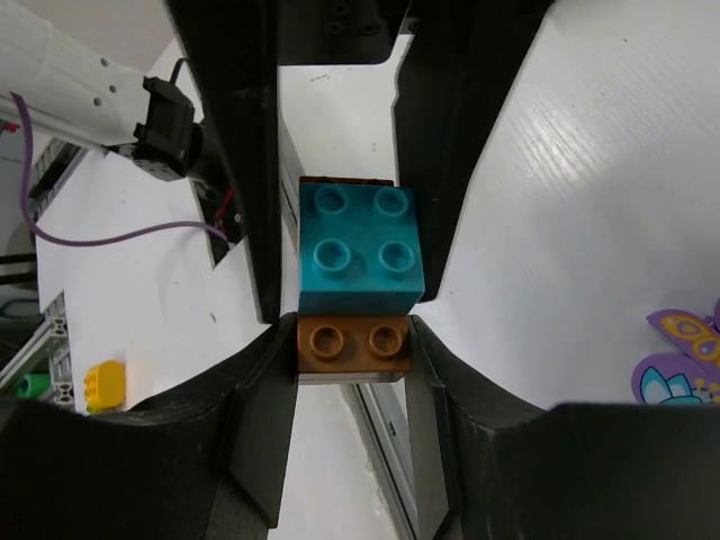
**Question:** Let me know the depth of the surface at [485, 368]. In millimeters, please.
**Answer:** It's 336 mm away.

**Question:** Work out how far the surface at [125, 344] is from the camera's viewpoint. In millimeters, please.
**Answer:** About 635 mm.

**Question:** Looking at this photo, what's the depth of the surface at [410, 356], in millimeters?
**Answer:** I'd say 121 mm.

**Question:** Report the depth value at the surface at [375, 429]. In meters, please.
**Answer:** I'd estimate 0.38 m.

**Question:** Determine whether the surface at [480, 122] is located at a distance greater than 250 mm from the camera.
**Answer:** No

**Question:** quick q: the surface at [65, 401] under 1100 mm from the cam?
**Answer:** Yes

